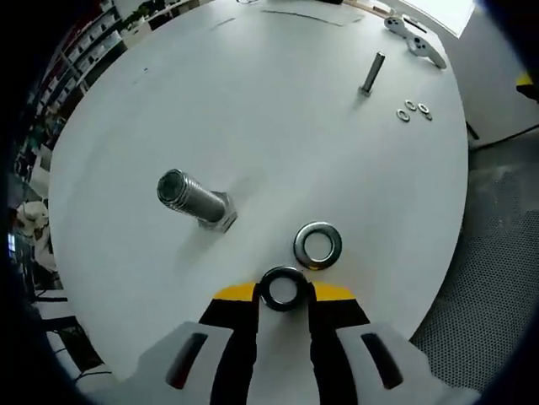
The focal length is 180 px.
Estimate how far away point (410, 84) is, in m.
0.18
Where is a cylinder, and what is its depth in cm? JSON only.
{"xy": [180, 191], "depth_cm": 7.2}
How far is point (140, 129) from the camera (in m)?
0.16
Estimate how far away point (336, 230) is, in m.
0.13
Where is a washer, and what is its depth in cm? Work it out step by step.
Position in the image: (324, 228)
Endpoints: (317, 222), (317, 269)
Apparent size = 269 - 222 = 47 px
Real size ≈ 3.6 cm
Depth = focal length * real size / apparent size = 180 * 3.6 / 47 = 13.8 cm
